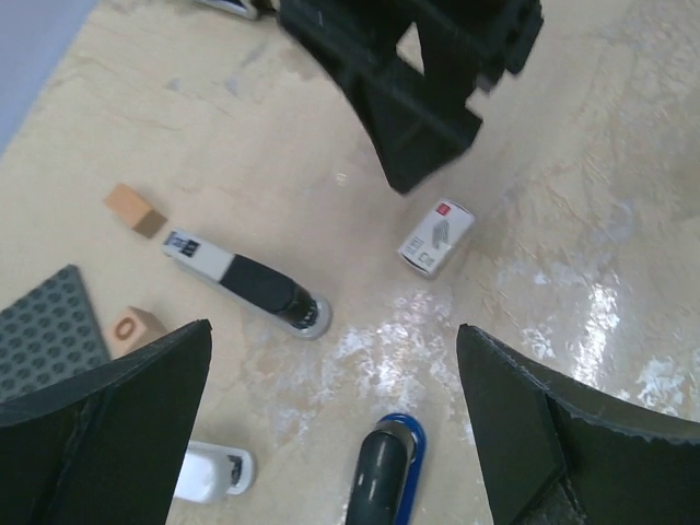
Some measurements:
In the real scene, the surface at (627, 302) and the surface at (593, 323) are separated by 1.1 inches, point to point.
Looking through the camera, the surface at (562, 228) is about 12.4 inches away.
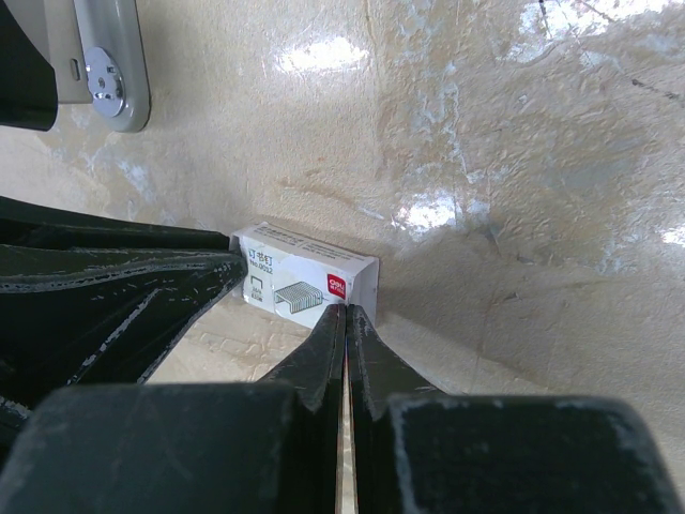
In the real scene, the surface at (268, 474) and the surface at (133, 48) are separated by 7.7 inches, point to point.
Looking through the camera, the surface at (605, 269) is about 4.5 inches away.
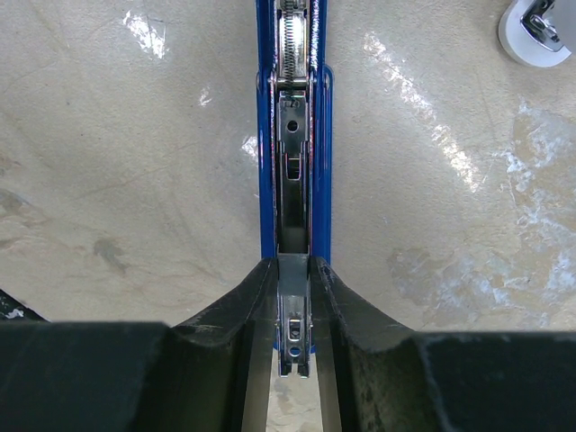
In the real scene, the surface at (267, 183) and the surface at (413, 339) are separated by 4.7 inches, point to point.
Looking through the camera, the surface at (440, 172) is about 6.4 inches away.
